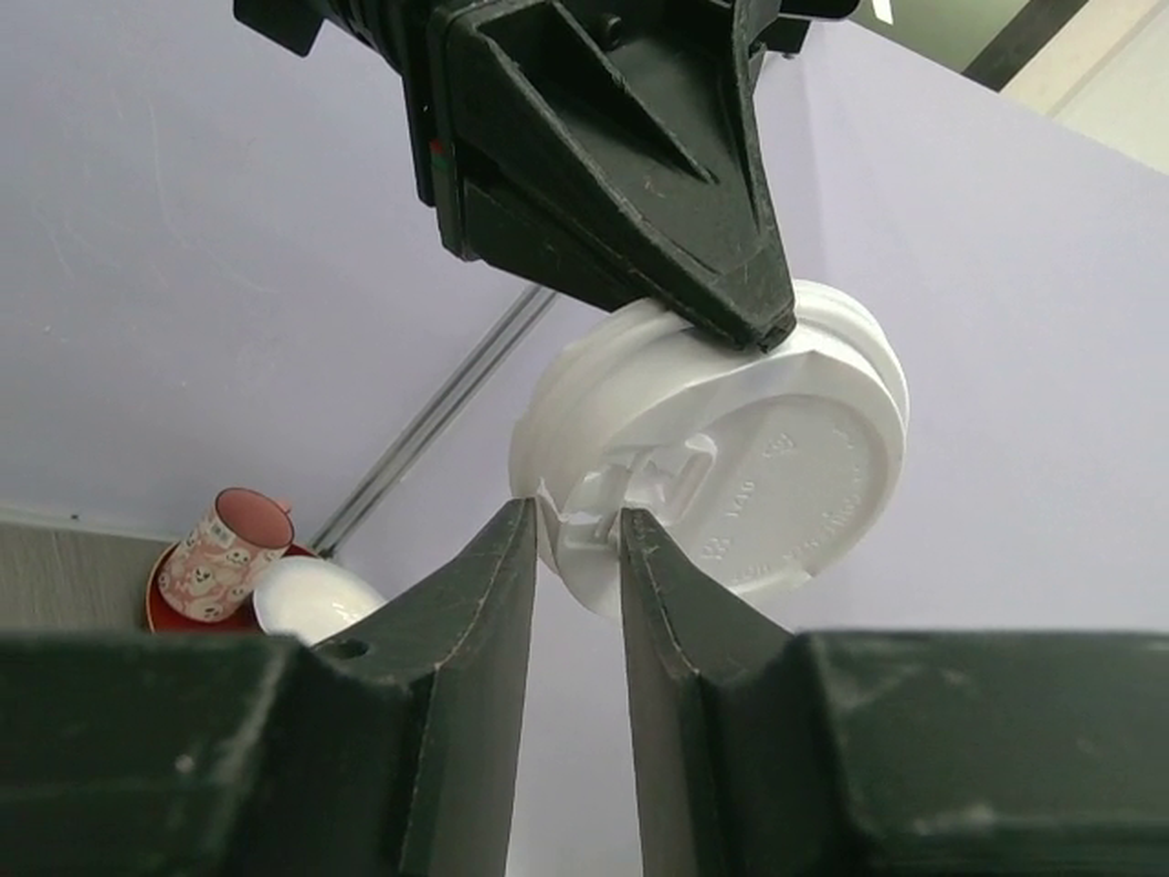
<question>What's the depth to the cup?</question>
<answer>69.8cm</answer>
<question>Tell me if the cup would slide into a 3.3cm opening without touching the sides.</question>
<answer>no</answer>
<question>Distance of the lid seen at (760,455) from the lens?</question>
<answer>14.1cm</answer>
